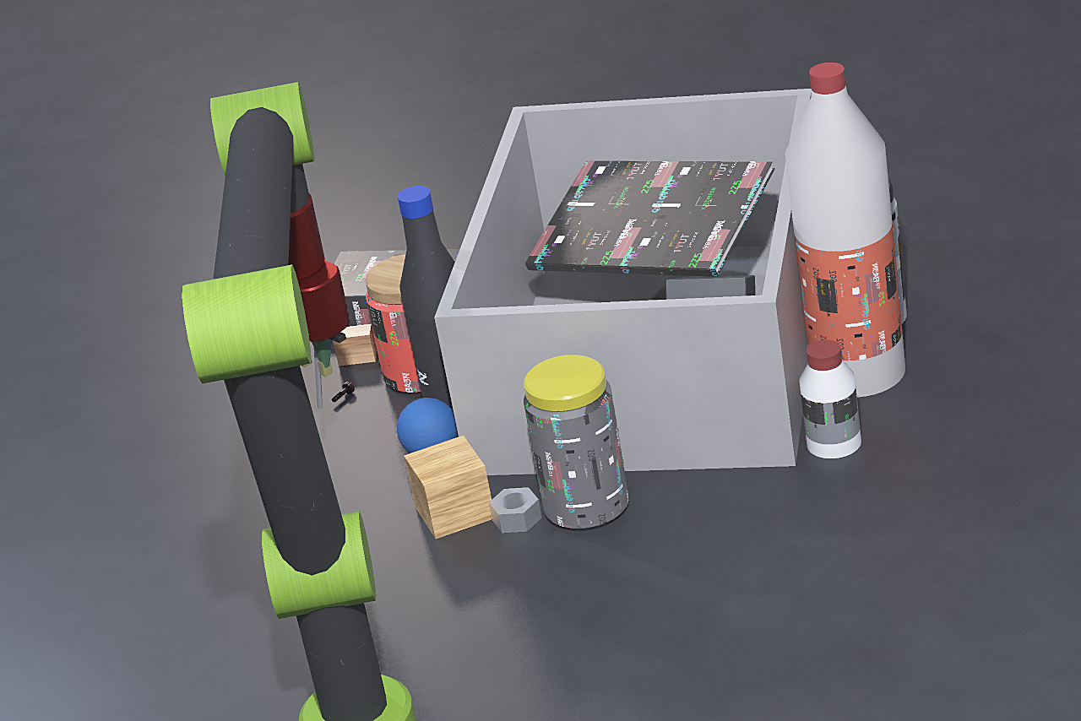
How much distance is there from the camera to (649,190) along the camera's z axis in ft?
8.103

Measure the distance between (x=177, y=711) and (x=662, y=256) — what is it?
633mm

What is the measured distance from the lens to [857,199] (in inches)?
88.00

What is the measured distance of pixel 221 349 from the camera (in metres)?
1.709

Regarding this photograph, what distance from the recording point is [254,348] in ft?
5.613

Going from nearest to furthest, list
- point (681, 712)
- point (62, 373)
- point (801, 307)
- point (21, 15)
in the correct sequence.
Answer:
point (681, 712)
point (801, 307)
point (62, 373)
point (21, 15)

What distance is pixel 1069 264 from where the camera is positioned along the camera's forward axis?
8.136 ft

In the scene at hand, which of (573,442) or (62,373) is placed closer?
(573,442)

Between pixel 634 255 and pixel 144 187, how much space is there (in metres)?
0.758

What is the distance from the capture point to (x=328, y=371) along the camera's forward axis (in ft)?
7.446

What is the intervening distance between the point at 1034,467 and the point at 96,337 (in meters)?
0.997

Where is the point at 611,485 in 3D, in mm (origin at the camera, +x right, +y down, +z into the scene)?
(62, 108, 2212)

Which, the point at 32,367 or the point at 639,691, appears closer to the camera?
the point at 639,691

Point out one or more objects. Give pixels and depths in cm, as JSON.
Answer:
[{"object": "book", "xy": [651, 217], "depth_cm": 243.9}, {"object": "bolt", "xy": [345, 389], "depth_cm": 247.4}]

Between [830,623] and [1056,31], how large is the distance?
1.084m

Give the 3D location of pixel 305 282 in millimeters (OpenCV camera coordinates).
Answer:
(-202, -67, 2199)

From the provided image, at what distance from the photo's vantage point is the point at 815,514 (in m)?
2.198

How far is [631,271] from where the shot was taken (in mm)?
2403
